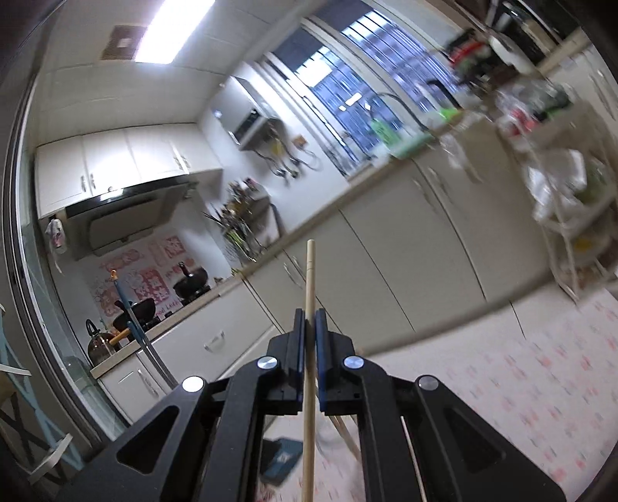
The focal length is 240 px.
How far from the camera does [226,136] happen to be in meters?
1.72

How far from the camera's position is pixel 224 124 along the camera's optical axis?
1.50m

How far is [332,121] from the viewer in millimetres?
1441

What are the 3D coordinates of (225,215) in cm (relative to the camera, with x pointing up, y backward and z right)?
(35.7, -184.3, -70.2)

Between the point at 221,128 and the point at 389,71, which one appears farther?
the point at 221,128

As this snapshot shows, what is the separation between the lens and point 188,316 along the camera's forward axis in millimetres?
1038

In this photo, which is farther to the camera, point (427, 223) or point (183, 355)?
point (183, 355)

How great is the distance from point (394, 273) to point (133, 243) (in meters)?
1.76

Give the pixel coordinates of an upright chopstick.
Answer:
(310,278)

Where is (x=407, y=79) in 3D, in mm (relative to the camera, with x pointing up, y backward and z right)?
(1149, -1108, 621)

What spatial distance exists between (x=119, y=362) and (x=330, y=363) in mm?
1089

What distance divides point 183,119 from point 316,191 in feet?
4.84

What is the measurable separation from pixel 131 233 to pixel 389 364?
1.88 metres

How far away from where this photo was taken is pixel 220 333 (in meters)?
1.13

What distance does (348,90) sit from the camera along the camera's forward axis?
1321 millimetres

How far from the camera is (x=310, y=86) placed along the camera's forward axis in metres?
1.42

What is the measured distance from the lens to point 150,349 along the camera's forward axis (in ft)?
2.11

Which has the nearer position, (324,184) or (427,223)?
(427,223)
